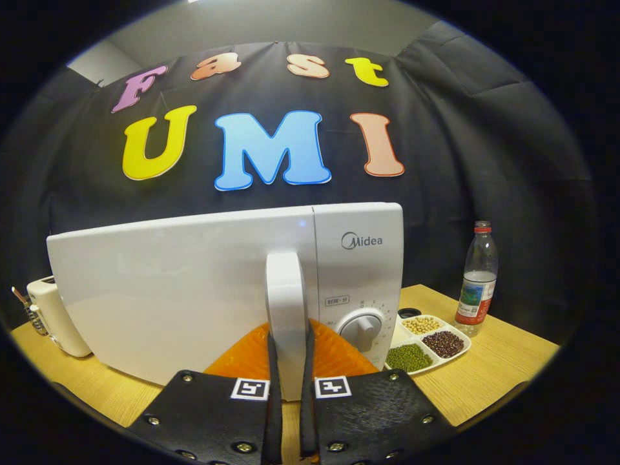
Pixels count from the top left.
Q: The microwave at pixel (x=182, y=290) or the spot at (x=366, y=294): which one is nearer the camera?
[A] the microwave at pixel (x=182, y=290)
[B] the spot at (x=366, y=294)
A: A
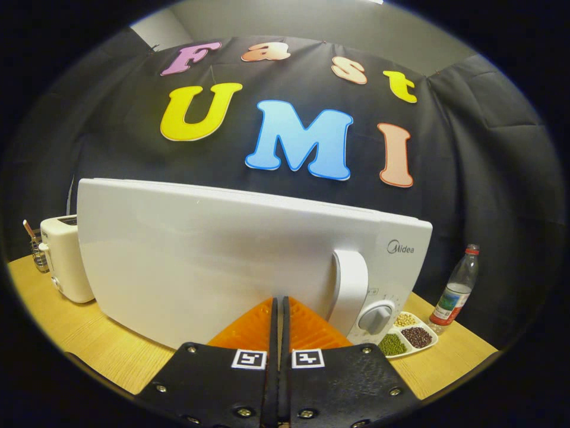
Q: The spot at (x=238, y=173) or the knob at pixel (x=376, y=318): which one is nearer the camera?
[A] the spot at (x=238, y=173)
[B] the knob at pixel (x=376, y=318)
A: B
